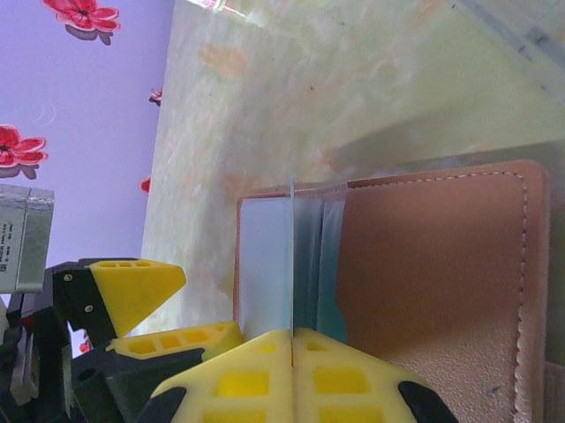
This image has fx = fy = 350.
**Question:** How much distance separates the camera from the card holder at (x=441, y=264)? (in cm) Answer in a sentence.
**Answer:** Seen from the camera, the card holder at (x=441, y=264) lies at a depth of 8.5 cm.

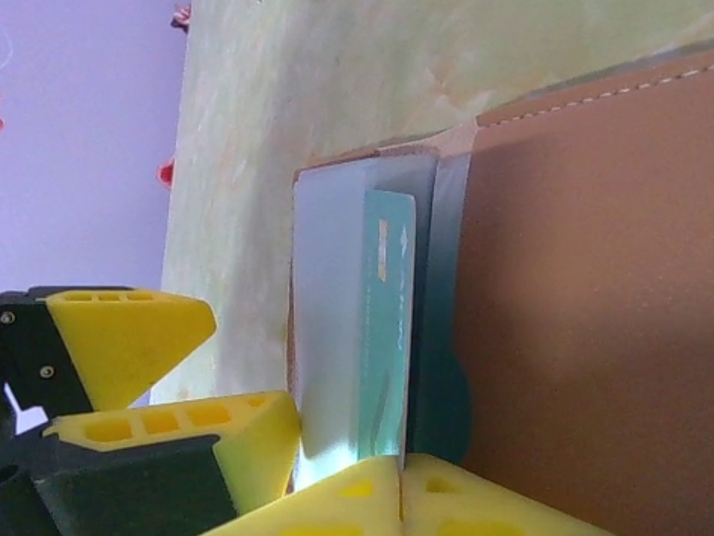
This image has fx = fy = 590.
**Question:** How much distance separates the camera from the teal card at (x=387, y=322)? (in cm) Answer in a sentence.
**Answer:** Seen from the camera, the teal card at (x=387, y=322) lies at a depth of 12.9 cm.

